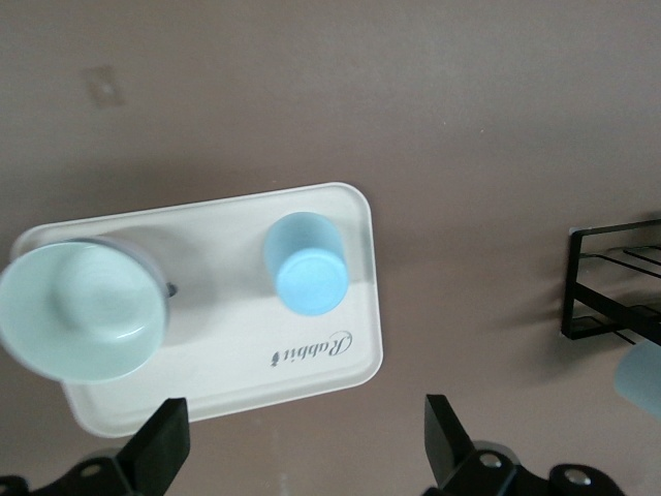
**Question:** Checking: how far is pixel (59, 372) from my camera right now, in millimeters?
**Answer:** 317

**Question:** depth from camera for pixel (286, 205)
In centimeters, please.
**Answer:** 36.9

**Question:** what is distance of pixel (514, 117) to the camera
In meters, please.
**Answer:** 0.385

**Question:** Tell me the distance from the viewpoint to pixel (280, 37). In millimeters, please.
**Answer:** 328

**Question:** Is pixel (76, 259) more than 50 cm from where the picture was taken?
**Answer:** no

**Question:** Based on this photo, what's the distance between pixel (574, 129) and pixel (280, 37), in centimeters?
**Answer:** 30.1

